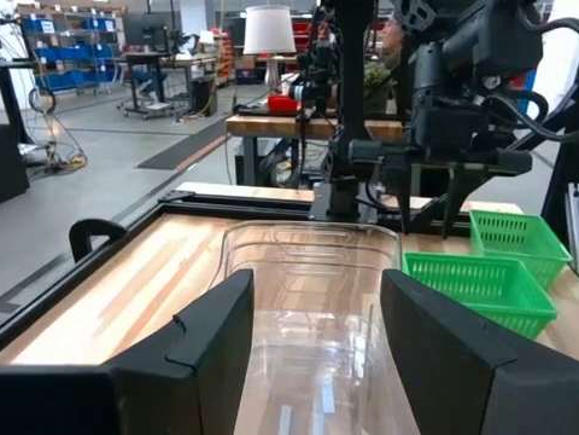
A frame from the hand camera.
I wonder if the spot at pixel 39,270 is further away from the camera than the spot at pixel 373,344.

Yes

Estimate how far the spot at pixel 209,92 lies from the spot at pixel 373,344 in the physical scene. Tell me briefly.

The distance is about 214.9 inches.

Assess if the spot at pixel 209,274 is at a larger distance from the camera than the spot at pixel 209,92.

No

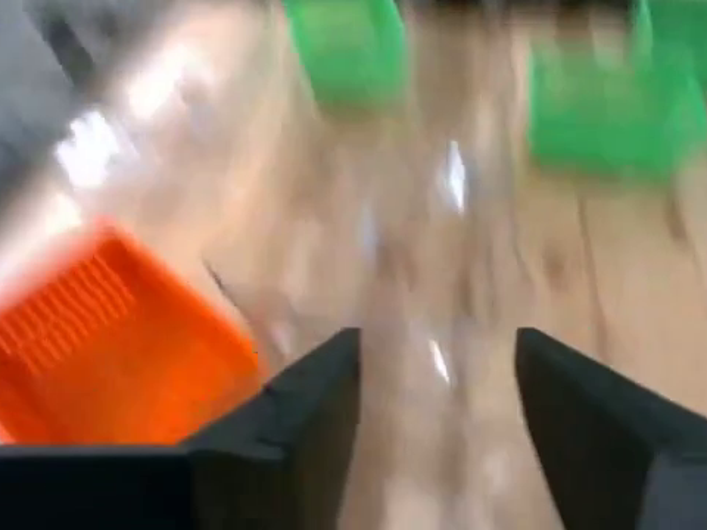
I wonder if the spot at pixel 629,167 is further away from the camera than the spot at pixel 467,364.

Yes

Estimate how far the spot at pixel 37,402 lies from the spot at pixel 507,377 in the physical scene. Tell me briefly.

The distance is about 12.4 inches.

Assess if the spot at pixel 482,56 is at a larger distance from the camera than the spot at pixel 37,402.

Yes

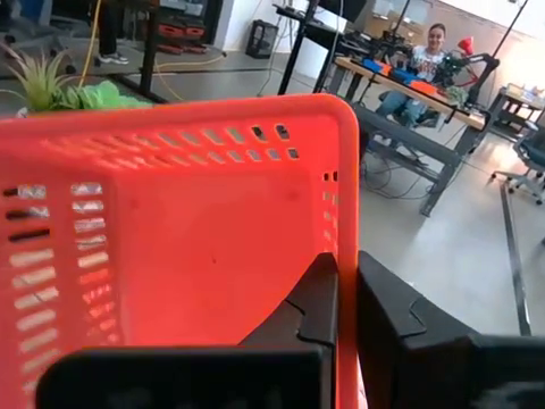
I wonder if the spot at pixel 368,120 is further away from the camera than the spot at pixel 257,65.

No

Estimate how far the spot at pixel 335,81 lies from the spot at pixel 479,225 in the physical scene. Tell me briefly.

The distance is about 76.4 inches.

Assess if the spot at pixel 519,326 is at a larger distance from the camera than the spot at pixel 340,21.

No

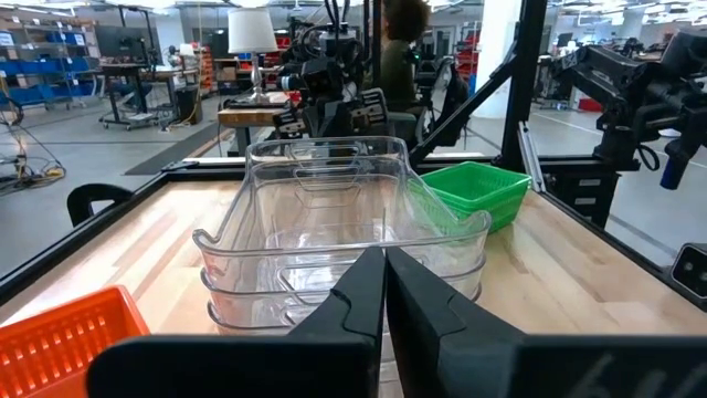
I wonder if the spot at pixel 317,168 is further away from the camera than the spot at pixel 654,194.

No

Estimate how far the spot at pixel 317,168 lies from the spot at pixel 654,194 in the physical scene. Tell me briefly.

The distance is about 144.8 inches.

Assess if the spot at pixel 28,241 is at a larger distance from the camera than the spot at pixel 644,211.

No

